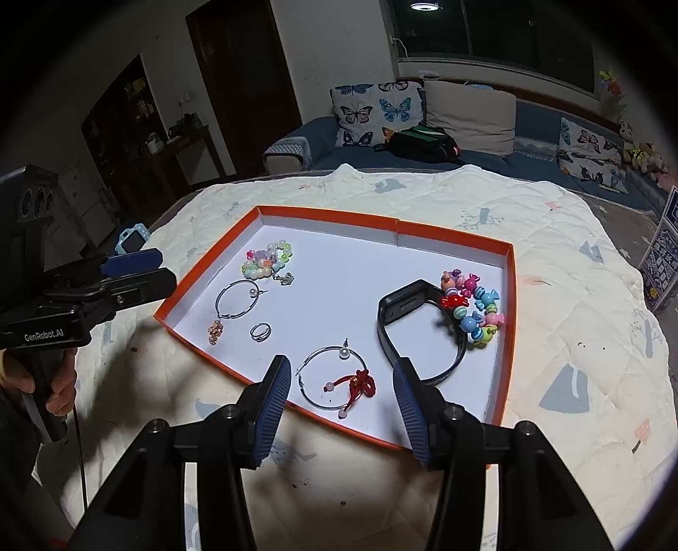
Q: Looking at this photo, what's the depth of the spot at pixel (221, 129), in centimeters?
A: The spot at pixel (221, 129) sits about 194.8 cm away.
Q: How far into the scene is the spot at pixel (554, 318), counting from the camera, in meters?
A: It's 0.164 m away.
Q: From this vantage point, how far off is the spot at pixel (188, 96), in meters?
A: Its depth is about 1.684 m.
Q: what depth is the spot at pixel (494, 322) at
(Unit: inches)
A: The spot at pixel (494, 322) sits about 6.8 in away.
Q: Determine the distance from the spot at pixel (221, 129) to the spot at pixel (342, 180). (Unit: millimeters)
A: roughly 2408 mm
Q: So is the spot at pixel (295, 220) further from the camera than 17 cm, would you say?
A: Yes
